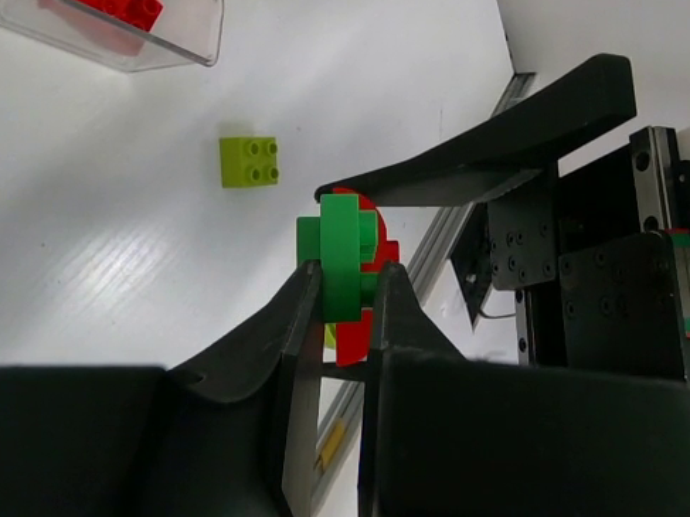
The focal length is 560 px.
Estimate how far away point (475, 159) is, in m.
0.192
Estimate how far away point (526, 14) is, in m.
0.776
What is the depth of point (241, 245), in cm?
36.9
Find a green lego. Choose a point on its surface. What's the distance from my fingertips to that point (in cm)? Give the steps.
Where the fingertips would meet: at (335, 278), depth: about 14.9 cm
Green lego: at (247, 157), depth: about 34.5 cm
Forward = object depth - fingertip depth = 34.5 - 14.9 = 19.6 cm
Right of the fingertips: about -6.3 cm
Down from the fingertips: about -5.3 cm
Straight-line distance = sqrt(forward^2 + right^2 + down^2) = sqrt(19.6^2 + (-6.3)^2 + (-5.3)^2) = 21.3 cm
